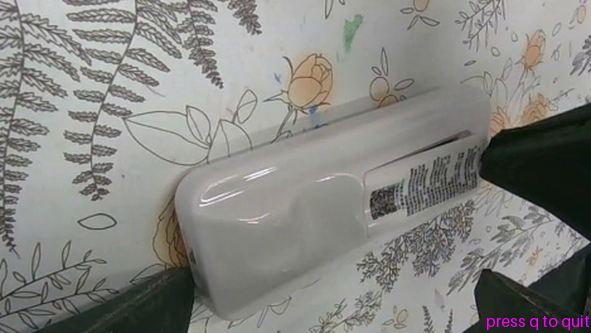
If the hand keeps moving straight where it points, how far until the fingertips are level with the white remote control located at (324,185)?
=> 0.9 inches from the fingertips.
